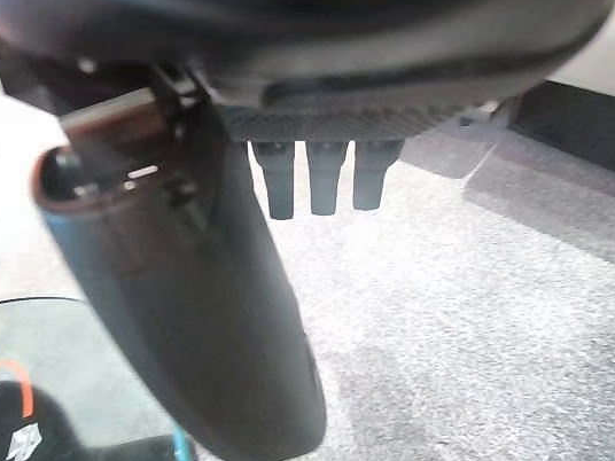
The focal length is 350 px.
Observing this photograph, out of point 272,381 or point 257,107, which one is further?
point 272,381

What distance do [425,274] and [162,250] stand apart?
631mm

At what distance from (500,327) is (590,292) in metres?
0.146

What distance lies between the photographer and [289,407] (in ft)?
0.308

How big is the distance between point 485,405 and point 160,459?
0.453 meters

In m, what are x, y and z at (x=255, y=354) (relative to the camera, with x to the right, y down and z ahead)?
(-0.012, 0.029, 0.081)

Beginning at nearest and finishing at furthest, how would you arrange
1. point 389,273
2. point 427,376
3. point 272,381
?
point 272,381, point 427,376, point 389,273

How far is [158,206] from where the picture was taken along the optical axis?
0.194ft

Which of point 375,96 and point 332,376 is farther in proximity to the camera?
point 332,376

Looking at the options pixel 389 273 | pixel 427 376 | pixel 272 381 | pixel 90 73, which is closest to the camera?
pixel 90 73

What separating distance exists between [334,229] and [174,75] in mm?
695

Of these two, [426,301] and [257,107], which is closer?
[257,107]

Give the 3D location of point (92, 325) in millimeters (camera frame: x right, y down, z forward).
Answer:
(-207, 91, 326)

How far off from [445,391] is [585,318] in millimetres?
238

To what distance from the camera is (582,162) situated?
0.690 m

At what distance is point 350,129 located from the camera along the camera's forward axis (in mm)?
74

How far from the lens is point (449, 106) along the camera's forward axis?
6.6 centimetres

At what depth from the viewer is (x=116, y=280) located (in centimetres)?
6.3

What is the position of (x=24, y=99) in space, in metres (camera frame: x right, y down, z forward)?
(-0.049, -0.023, 0.058)

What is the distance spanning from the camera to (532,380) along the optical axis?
510mm

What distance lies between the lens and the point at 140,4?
1.82 inches

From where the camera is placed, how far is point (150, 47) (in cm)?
5.2

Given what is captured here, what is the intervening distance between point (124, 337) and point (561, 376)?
0.617 metres
